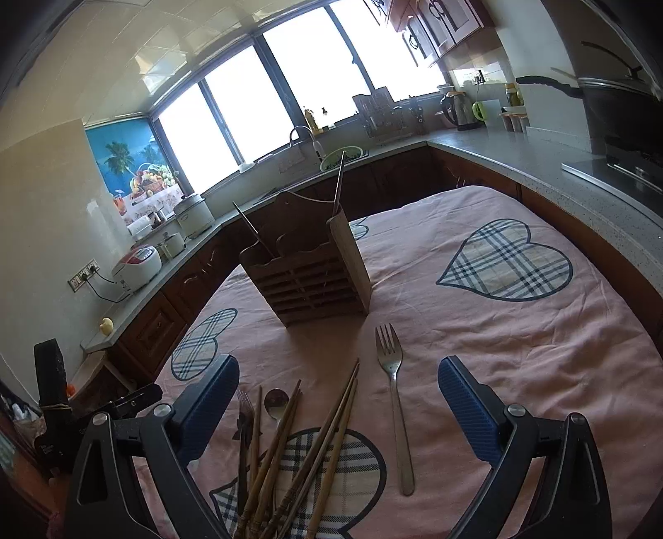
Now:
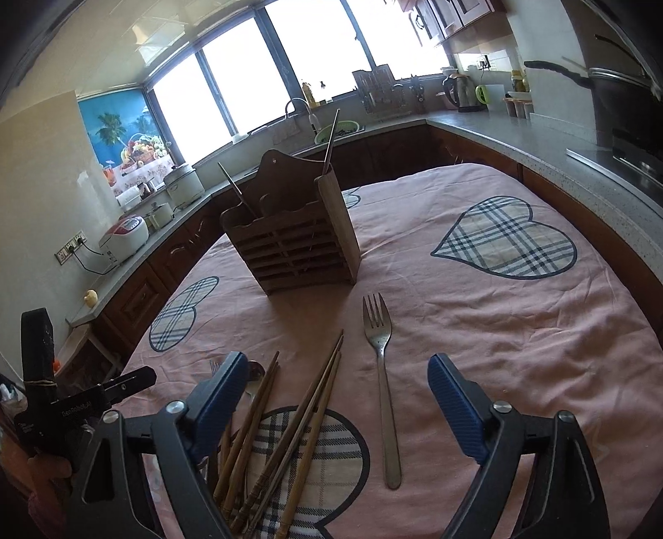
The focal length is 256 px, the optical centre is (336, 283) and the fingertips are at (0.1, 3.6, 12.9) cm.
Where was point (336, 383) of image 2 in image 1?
[354, 406]
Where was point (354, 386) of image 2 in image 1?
[371, 407]
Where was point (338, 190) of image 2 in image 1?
[348, 228]
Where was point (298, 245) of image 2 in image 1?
[313, 281]
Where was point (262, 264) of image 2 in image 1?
[280, 299]
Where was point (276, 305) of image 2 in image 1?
[295, 337]
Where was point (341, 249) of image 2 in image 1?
[353, 284]
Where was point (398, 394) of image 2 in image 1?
[409, 412]
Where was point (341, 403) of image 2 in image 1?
[359, 423]
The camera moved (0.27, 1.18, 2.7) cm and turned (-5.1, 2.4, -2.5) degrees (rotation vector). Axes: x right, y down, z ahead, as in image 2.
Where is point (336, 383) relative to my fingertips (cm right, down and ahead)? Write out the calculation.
Match in image 1: (354, 406)
Lens distortion: small
Without the rotation = (354, 406) rotated by (5.1, -2.4, 2.5) degrees = (338, 379)
Parallax in y = 379 − 383 = -4 px, too small to triangulate
Depth by eye ≈ 20.8 cm
Right of the camera ≈ -0.1 cm
Down from the camera ≈ 8.6 cm
Offset = (right, down, depth) − fingertips = (-0.1, 8.6, 20.8) − (0.1, 3.6, 12.9) = (-0.2, 5.0, 7.9) cm
Between the fingers? no
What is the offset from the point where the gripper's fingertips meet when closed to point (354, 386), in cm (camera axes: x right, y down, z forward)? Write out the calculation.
Match in image 1: (371, 407)
Lens distortion: small
Without the rotation = (371, 407) rotated by (5.1, -2.4, 2.5) degrees = (354, 381)
Parallax in y = 381 − 386 = -5 px, too small to triangulate
Depth by eye ≈ 20.0 cm
Right of the camera ≈ 1.5 cm
Down from the camera ≈ 8.5 cm
Offset = (right, down, depth) − fingertips = (1.5, 8.5, 20.0) − (0.1, 3.6, 12.9) = (1.4, 4.9, 7.1) cm
Between the fingers? no
